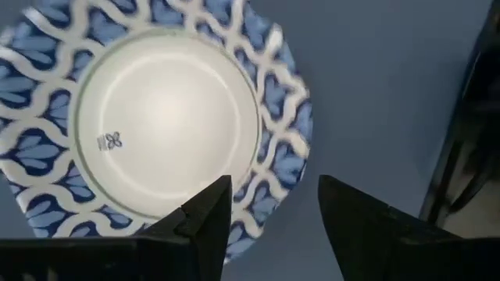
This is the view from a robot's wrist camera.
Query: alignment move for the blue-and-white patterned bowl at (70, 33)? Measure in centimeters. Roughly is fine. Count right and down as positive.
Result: -11, -6
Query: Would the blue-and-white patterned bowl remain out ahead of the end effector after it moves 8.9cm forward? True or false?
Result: False.
